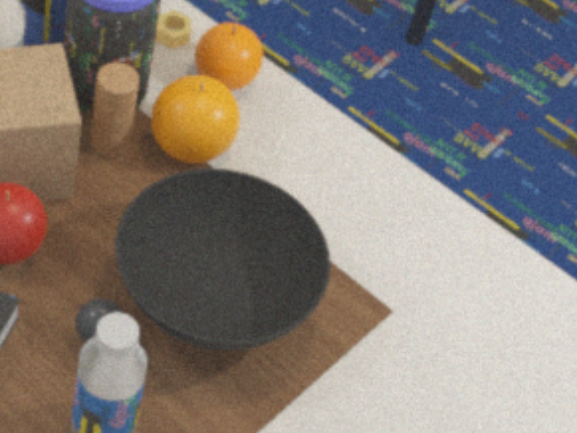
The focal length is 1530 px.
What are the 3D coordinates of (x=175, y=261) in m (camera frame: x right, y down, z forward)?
(-0.095, 0.038, 1.290)

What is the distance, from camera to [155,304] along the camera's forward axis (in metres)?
1.252

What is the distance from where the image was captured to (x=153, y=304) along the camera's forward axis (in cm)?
124.9

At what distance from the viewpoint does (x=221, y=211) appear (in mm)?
1307

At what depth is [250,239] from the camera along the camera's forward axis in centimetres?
130.8

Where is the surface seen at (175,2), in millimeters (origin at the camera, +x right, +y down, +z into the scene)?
(-109, -208, 1490)

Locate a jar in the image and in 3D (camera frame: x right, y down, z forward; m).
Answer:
[112,16], at (-0.147, -0.167, 1.278)

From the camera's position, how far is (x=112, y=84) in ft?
4.241

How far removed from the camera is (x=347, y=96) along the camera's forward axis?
2.422 m

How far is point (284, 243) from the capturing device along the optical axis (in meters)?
1.296

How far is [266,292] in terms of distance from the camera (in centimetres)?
128.6

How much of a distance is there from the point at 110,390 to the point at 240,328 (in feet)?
0.611
